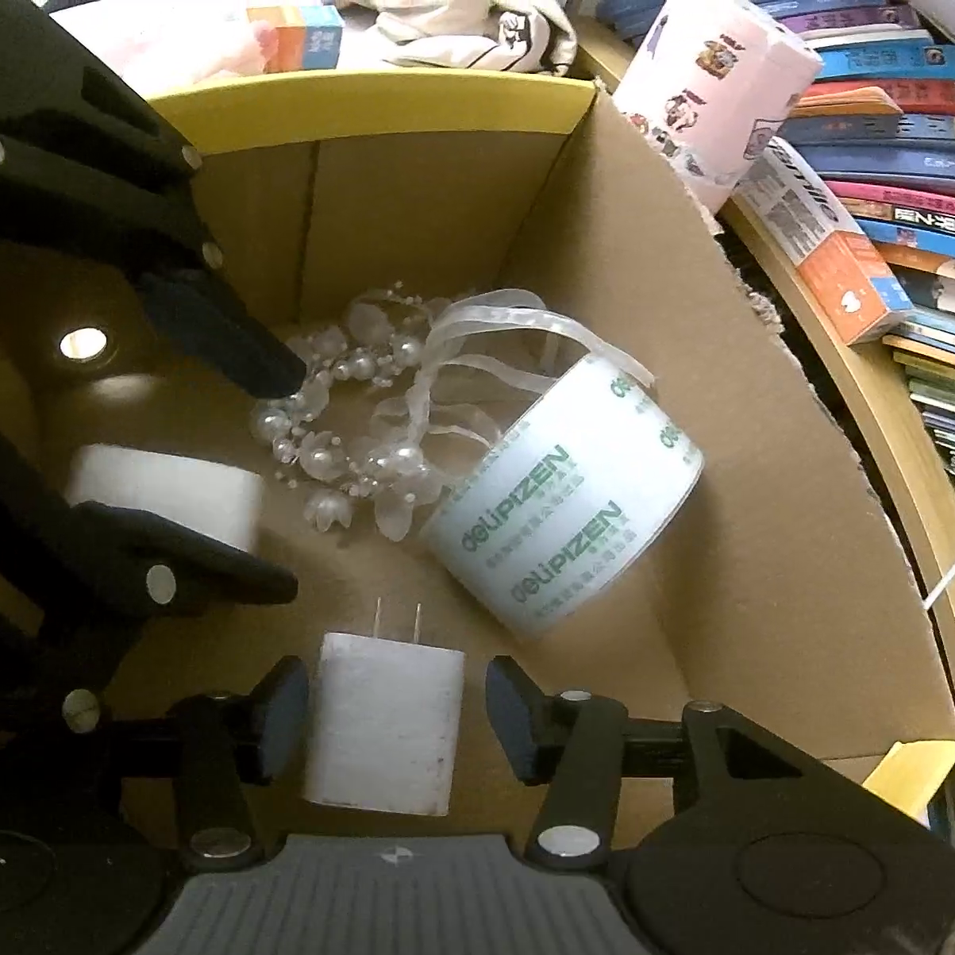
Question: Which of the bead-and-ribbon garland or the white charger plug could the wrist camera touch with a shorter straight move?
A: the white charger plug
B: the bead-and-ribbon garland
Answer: A

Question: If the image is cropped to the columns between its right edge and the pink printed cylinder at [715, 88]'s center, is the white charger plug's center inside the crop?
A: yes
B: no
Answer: B

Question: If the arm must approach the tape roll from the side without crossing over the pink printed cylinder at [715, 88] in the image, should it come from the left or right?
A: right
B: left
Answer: B

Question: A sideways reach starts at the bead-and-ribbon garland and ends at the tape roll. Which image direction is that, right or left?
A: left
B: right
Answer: B

